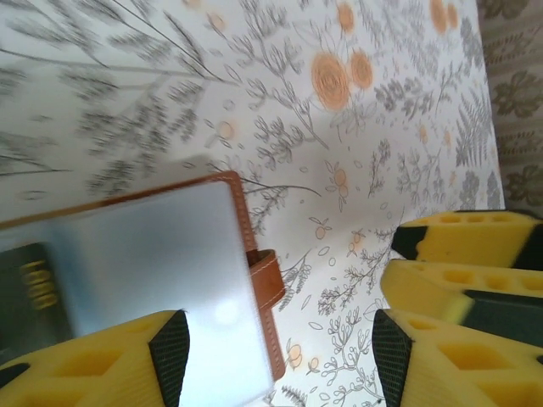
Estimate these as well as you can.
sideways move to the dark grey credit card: 8 cm to the left
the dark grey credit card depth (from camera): 10 cm
